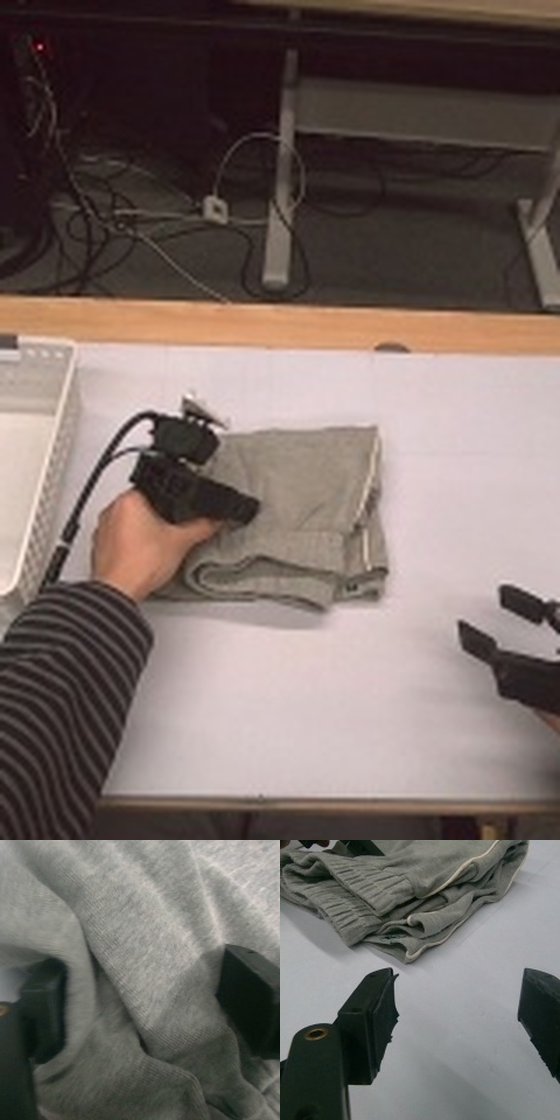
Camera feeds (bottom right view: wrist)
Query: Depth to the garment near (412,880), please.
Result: I'd estimate 0.214 m.
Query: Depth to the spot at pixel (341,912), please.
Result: I'd estimate 0.212 m.
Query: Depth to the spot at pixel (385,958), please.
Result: I'd estimate 0.206 m.
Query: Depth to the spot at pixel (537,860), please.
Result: I'd estimate 0.298 m.
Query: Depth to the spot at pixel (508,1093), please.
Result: I'd estimate 0.126 m.
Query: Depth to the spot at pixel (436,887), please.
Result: I'd estimate 0.220 m.
